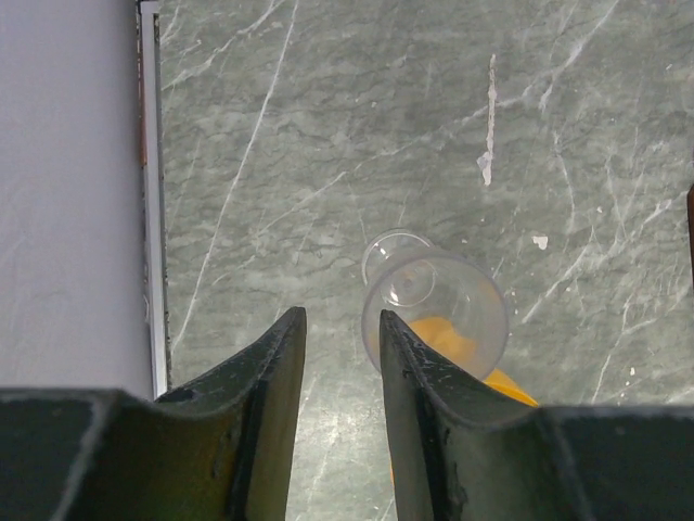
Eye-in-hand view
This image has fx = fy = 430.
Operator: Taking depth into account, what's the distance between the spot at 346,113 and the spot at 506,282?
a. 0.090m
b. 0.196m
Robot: b.
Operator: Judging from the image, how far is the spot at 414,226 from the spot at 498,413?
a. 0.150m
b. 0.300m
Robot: b.
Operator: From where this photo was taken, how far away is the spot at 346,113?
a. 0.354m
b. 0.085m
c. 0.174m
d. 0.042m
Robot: a.
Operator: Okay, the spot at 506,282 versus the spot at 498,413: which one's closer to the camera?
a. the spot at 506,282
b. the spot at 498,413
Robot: b.
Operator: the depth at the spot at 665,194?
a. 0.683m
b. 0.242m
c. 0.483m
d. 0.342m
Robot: d.
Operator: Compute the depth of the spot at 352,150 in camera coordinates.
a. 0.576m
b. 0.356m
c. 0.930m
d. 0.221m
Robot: b.
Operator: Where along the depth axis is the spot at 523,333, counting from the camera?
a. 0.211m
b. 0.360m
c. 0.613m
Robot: b.
